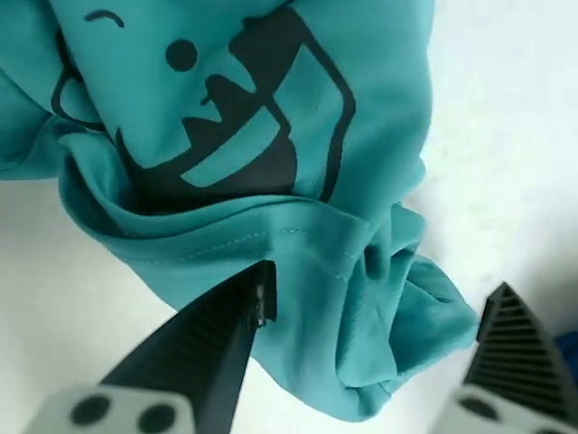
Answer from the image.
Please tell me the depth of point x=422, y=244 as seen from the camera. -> about 184 mm
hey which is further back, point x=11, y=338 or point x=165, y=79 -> point x=11, y=338
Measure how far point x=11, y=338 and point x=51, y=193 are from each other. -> about 79 mm
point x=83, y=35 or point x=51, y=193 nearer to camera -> point x=83, y=35
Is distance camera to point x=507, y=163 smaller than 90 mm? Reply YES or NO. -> NO
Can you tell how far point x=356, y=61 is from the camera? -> about 113 mm
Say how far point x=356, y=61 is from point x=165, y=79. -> about 55 mm
